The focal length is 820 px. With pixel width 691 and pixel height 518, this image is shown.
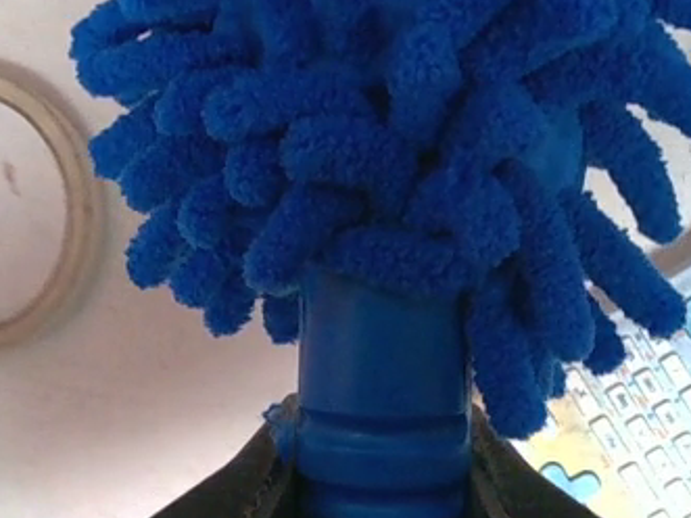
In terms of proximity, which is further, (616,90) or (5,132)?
(5,132)

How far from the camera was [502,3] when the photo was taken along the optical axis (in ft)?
0.309

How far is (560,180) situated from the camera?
0.106 meters

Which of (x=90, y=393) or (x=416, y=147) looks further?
(x=90, y=393)

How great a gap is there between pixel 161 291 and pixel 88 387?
0.042 m

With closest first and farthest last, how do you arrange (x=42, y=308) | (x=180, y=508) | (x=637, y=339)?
1. (x=180, y=508)
2. (x=637, y=339)
3. (x=42, y=308)

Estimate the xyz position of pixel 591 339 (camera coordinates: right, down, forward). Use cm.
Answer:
(3.1, 1.0, 10.3)

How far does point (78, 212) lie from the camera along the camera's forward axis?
27.1 centimetres

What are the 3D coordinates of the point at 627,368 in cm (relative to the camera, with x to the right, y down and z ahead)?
(8.1, 3.1, 23.0)

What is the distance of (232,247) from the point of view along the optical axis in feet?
0.366

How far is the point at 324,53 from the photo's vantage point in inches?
4.00

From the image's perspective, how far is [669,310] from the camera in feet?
0.340

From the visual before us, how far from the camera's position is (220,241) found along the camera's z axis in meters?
0.110

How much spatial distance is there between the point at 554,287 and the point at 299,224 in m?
0.032

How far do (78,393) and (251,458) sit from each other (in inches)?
7.22

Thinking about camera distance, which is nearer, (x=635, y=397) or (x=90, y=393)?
(x=635, y=397)

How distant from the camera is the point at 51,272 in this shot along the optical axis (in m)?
0.279

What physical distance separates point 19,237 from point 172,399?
7.5 cm

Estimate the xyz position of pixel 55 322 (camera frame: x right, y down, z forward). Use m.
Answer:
(-0.097, 0.022, 0.279)

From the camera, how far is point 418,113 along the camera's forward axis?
0.097 metres

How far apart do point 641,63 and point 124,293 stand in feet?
0.683

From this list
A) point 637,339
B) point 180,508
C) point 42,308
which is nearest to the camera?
point 180,508

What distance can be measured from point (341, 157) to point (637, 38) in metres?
0.040
